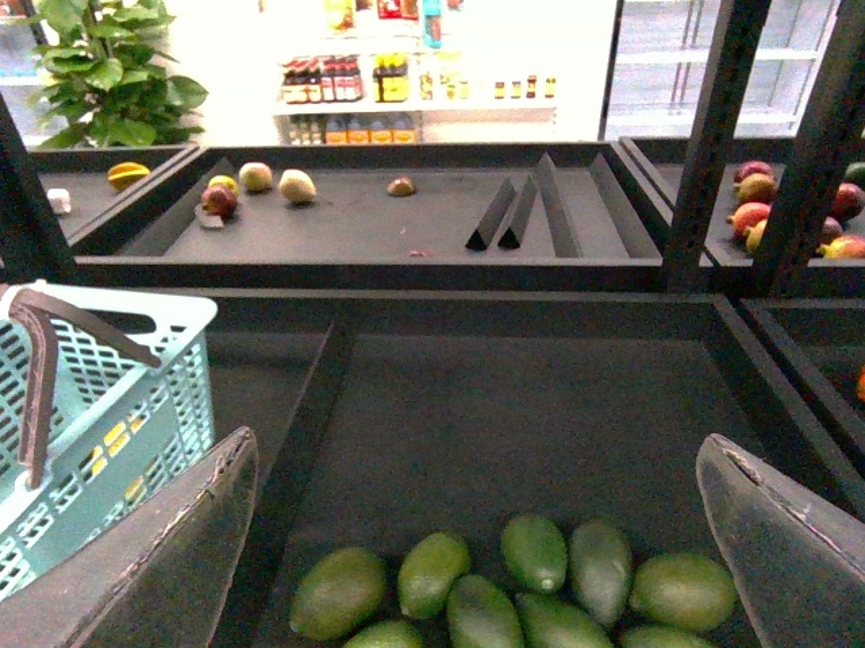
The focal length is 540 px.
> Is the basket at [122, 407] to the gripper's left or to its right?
I'm going with left.
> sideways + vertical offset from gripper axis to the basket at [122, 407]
The gripper should go 9.9 in left and 7.5 in down.
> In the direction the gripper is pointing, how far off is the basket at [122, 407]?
Approx. 10.0 in.
